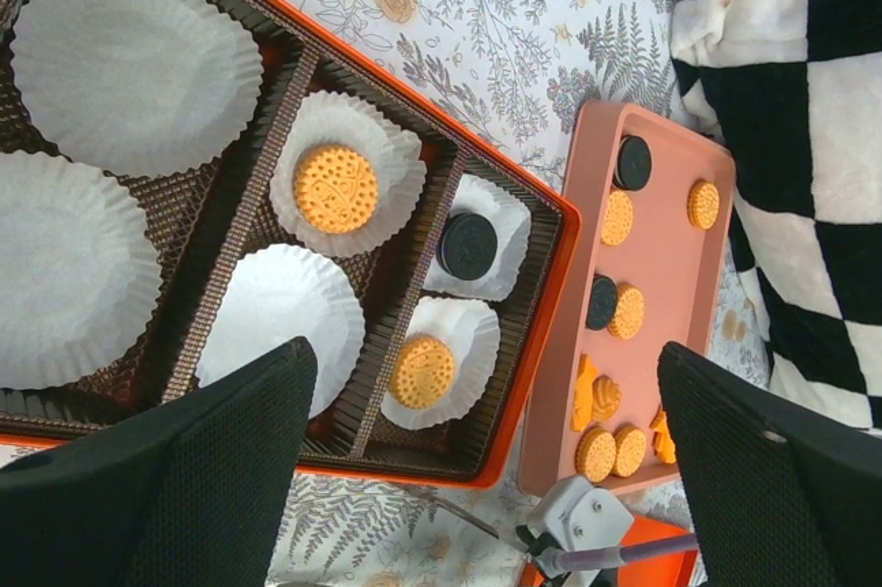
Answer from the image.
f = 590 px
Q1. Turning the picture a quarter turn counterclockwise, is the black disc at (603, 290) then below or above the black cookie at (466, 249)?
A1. Above

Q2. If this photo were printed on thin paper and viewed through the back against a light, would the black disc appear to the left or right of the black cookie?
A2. Left

